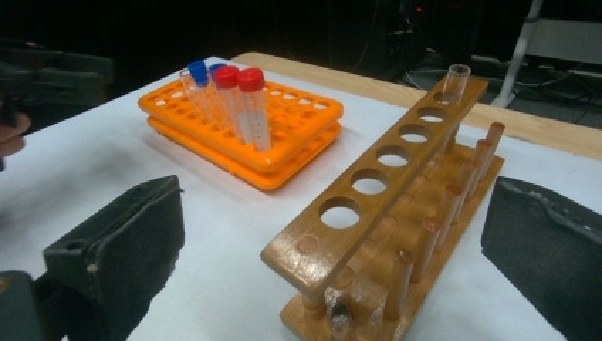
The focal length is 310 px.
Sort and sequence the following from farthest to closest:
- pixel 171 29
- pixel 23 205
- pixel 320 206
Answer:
pixel 171 29, pixel 23 205, pixel 320 206

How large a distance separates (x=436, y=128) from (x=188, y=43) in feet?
4.237

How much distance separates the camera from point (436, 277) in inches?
8.11

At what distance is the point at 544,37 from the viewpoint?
1.303 meters

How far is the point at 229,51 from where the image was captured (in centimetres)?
150.8

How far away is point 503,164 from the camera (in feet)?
0.998

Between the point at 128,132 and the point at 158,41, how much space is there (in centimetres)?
87.9

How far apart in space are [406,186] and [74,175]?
37.4 cm

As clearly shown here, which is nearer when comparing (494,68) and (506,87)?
(506,87)

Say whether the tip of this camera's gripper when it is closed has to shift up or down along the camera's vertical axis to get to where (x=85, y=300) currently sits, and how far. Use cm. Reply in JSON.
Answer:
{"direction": "down", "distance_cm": 1.7}

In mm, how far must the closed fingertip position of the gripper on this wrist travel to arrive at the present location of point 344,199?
65

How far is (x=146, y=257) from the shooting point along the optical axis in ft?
0.233

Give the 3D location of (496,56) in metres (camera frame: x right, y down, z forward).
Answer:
(1.205, -0.701, 1.884)

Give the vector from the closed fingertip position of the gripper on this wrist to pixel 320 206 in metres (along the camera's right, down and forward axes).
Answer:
(0.002, 0.014, 0.058)

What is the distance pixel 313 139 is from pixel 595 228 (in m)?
0.253

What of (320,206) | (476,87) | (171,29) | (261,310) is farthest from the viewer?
(171,29)

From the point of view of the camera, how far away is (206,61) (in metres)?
0.609

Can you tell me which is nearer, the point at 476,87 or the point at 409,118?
the point at 409,118

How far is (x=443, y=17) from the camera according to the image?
1.729m

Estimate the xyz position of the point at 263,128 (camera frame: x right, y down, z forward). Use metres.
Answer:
(-0.031, -0.035, 0.262)

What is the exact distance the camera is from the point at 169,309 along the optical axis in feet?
0.733

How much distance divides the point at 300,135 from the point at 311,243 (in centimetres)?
15.7

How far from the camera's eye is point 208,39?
1.367m

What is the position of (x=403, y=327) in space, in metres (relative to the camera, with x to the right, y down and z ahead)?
(0.062, 0.094, 0.184)

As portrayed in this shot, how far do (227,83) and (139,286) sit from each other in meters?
0.201

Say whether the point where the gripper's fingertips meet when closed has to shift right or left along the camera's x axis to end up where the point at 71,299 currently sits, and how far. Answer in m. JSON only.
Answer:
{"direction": "left", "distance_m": 0.051}

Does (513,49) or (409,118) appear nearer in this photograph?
(409,118)
